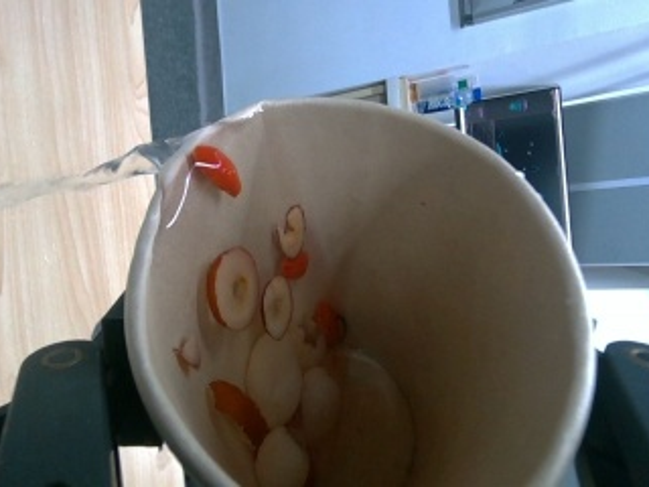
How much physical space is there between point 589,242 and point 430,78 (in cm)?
101.1

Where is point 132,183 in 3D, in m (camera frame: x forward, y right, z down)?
(0.452, -0.204, -0.064)

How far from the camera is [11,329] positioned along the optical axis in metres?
0.320

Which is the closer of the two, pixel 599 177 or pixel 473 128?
pixel 473 128

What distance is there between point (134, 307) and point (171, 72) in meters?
1.564

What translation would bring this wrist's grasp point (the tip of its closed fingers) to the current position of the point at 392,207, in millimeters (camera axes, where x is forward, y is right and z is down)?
(6, 18, -16)

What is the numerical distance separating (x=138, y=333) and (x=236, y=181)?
4.5 centimetres

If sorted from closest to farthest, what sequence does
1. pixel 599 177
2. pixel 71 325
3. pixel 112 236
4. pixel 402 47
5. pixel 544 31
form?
1. pixel 71 325
2. pixel 112 236
3. pixel 544 31
4. pixel 402 47
5. pixel 599 177

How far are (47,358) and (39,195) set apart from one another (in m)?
0.347

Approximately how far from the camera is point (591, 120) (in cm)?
183.1

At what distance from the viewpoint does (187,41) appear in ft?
5.044

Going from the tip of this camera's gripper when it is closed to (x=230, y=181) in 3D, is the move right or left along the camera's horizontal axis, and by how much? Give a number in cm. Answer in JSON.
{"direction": "left", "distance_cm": 2.1}

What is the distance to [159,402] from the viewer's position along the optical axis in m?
0.063

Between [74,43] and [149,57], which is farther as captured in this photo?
[149,57]

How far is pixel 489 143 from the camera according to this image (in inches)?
66.71

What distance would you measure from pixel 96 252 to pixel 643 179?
2.023 metres

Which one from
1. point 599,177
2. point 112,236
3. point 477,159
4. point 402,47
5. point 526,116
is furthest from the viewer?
point 599,177

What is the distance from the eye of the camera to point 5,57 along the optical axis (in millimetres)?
329

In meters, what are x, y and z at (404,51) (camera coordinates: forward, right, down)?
(1.386, 0.245, -0.595)

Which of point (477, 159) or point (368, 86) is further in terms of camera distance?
point (368, 86)

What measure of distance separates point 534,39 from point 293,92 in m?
0.736

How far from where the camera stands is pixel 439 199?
0.106 m

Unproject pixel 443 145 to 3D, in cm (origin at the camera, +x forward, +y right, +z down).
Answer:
(9.9, 2.6, -2.2)

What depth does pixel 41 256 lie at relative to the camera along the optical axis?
348mm

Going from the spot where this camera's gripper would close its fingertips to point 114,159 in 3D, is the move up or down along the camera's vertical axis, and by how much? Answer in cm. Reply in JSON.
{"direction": "up", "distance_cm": 8.8}

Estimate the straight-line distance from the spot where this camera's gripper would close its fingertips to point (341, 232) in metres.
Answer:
0.021

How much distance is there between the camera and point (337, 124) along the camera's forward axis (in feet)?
0.355
